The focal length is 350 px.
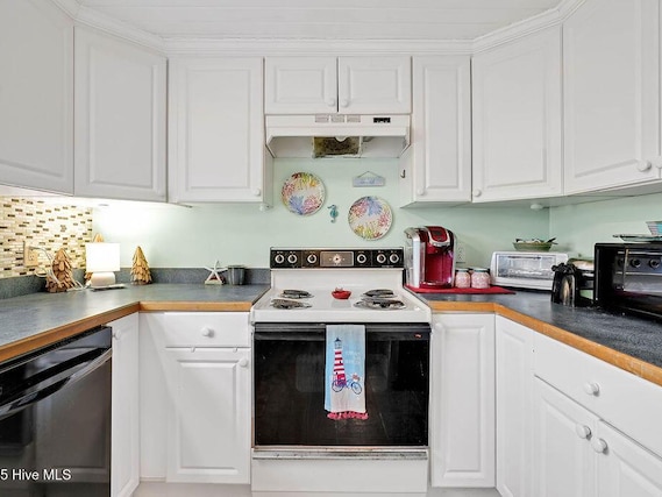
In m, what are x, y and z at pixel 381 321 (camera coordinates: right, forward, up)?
(0.22, 1.51, -0.32)

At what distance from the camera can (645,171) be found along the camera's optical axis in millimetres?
1158

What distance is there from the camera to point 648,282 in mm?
1147

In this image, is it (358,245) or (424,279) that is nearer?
(424,279)

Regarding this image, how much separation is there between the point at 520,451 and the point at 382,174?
5.11 ft

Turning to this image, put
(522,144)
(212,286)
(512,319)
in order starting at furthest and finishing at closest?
(212,286) > (522,144) > (512,319)

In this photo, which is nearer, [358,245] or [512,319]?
[512,319]

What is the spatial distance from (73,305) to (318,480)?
1.28 m

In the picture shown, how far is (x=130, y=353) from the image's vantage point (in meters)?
1.49

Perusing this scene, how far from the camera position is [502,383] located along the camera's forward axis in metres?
1.45

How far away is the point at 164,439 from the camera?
5.08 feet

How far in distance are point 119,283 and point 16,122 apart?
1.09 metres

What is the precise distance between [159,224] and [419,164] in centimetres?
159

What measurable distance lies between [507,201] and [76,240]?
2.44m

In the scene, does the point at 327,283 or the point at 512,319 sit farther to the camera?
the point at 327,283

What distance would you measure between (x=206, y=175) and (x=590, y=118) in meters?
1.75

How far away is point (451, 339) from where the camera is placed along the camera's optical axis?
1526mm

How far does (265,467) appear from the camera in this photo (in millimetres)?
1530

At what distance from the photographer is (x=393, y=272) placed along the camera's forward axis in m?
2.12

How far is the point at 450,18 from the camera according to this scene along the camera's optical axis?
64.3 inches

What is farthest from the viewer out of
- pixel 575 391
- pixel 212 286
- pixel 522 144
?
pixel 212 286

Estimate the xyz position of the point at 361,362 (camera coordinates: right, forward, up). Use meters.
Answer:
(0.13, 1.48, -0.48)

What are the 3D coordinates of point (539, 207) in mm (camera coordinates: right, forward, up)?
(1240, 2067, 242)
